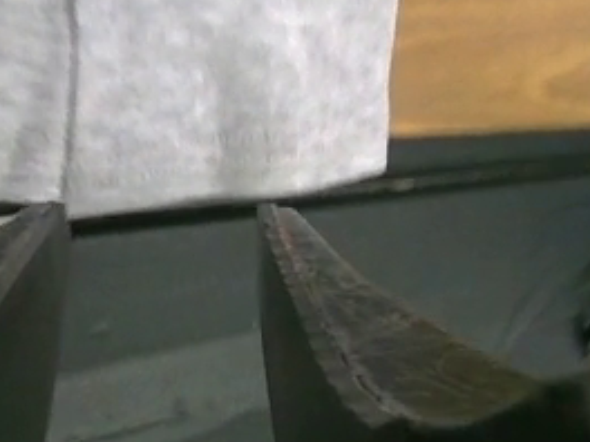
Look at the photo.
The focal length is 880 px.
Query: Is the spot at pixel (x=99, y=322) farther from the camera than the spot at pixel (x=425, y=164)? True or false?
Result: False.
Query: the spot at pixel (x=412, y=284) or the spot at pixel (x=233, y=358) nearer to camera
Result: spot at pixel (x=233, y=358)
Query: Guess how far the spot at pixel (x=88, y=373) is from the lens. [centimeters] A rough figure will do. Number only.
Result: 25
Query: Looking at this photo, what's the depth of the spot at pixel (x=450, y=77), in centimeters? A rough figure will do. Number only.
Result: 30
Query: From the camera, how far is the spot at pixel (x=302, y=108), in centimeters? A rough figure will do. Number only.
Result: 26
